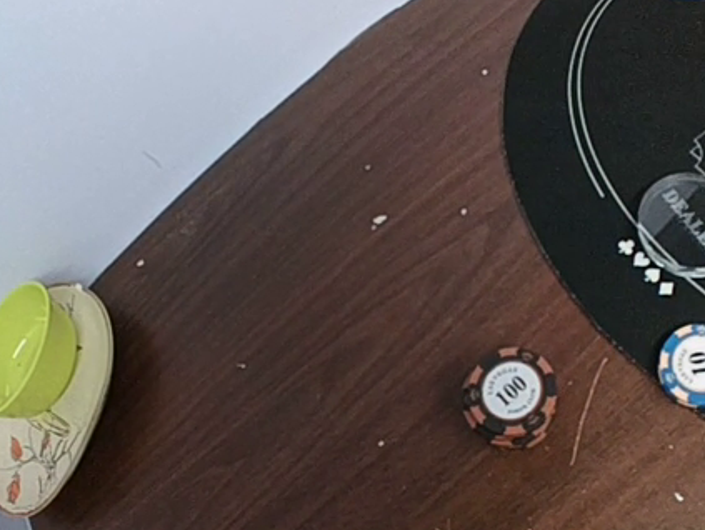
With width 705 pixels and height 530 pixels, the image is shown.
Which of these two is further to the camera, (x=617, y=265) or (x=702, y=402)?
(x=617, y=265)

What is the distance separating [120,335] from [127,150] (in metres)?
0.15

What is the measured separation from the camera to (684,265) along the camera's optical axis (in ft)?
0.82

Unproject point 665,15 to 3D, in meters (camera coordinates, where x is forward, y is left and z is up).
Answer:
(0.338, -0.225, 0.185)

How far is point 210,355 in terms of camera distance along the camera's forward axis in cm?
36.3

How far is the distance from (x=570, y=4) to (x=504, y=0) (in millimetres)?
58

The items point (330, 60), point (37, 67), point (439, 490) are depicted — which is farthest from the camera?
point (330, 60)

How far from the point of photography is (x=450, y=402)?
27.9 centimetres

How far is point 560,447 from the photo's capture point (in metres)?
0.24

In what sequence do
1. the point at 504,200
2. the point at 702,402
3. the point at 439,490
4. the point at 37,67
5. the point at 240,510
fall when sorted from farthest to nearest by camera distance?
1. the point at 37,67
2. the point at 504,200
3. the point at 240,510
4. the point at 439,490
5. the point at 702,402

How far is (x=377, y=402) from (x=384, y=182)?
15.0 centimetres

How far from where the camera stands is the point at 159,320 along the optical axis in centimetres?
40.3

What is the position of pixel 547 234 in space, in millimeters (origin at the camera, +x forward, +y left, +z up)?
(299, -108, 18)

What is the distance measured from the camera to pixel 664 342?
0.24 meters

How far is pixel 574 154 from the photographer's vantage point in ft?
1.04

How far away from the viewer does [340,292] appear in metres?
0.34

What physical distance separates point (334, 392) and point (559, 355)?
0.13 metres

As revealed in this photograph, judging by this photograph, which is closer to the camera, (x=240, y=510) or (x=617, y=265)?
(x=617, y=265)

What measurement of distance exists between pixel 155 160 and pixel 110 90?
76mm

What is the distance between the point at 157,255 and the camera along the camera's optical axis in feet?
1.45

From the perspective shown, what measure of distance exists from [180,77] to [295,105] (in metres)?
0.10

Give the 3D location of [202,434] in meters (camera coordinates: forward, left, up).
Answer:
(0.335, 0.095, -0.106)

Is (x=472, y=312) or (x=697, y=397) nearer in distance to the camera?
(x=697, y=397)
